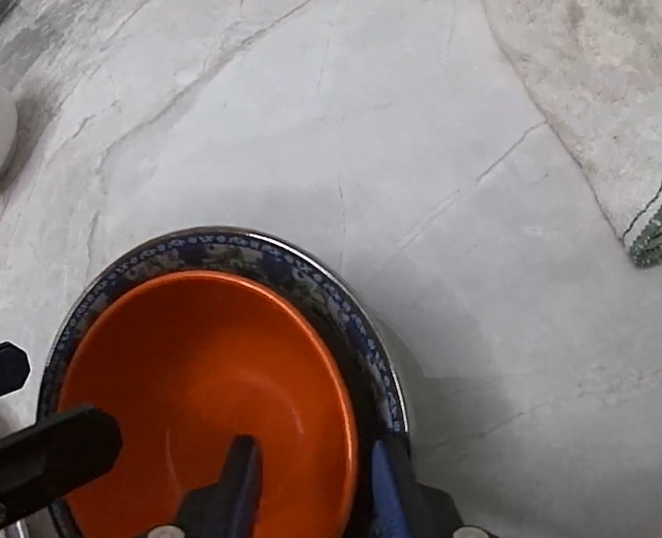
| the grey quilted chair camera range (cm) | Not in frame |
| the cloth z-depth (cm) | 16.9 |
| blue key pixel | Not in view |
